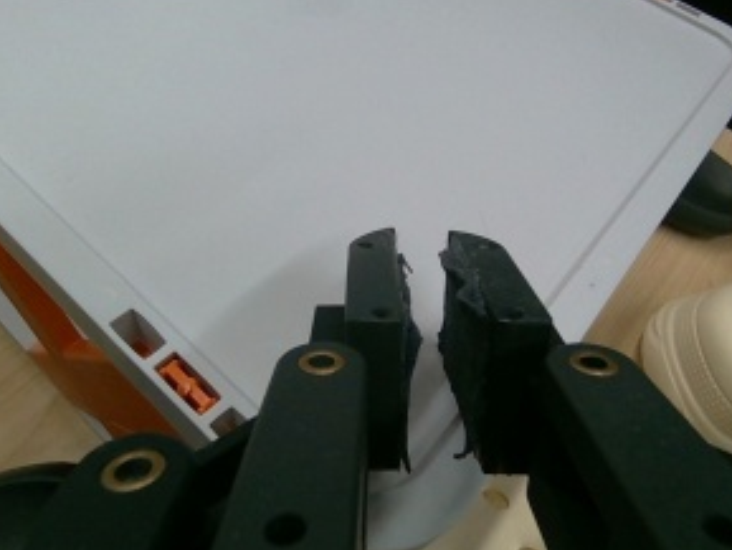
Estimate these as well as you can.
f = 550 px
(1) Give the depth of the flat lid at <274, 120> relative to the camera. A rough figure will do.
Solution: 14 cm
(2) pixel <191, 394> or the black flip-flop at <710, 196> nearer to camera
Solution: pixel <191, 394>
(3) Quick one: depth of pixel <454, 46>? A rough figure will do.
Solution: 18 cm
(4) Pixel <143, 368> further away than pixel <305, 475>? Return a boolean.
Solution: true
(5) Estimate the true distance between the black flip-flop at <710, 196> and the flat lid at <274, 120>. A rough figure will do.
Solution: 36 cm
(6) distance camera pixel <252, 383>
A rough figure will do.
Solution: 9 cm
